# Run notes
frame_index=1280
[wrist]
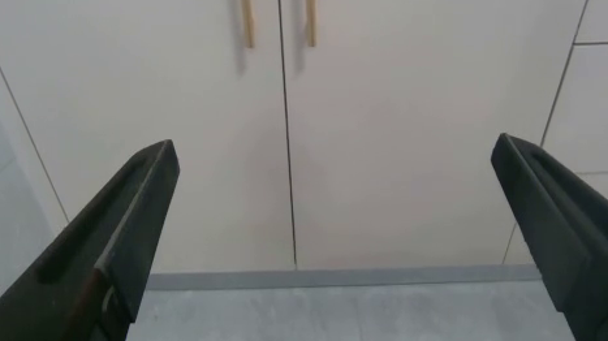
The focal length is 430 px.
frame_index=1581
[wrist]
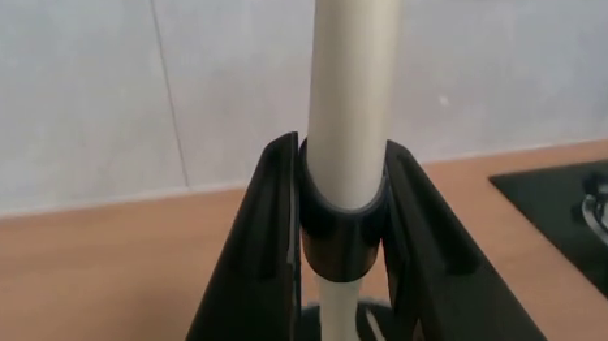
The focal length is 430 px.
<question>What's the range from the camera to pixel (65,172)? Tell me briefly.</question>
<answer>0.638 meters.</answer>
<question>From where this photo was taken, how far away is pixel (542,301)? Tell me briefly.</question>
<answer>Estimated at 0.508 meters.</answer>
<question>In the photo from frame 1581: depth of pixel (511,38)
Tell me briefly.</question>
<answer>Estimated at 0.678 meters.</answer>
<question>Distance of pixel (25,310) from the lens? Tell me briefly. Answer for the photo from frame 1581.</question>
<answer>Estimated at 0.473 meters.</answer>
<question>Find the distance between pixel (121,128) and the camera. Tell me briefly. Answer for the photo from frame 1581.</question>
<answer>Somewhere near 0.619 meters.</answer>
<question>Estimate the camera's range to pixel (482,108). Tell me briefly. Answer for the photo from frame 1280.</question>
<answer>About 0.628 meters.</answer>
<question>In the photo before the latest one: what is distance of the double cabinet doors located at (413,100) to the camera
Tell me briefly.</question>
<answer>It's about 0.619 meters away.</answer>
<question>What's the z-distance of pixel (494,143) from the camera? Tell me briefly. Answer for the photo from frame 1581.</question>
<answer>Close to 0.797 meters.</answer>
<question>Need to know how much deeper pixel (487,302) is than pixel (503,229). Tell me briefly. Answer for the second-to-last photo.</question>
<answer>The gap is 0.117 meters.</answer>
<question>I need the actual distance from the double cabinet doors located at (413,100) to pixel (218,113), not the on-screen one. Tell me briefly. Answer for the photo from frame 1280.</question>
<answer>The distance is about 0.289 meters.</answer>
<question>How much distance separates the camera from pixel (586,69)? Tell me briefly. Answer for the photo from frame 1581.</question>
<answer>About 0.750 meters from the camera.</answer>
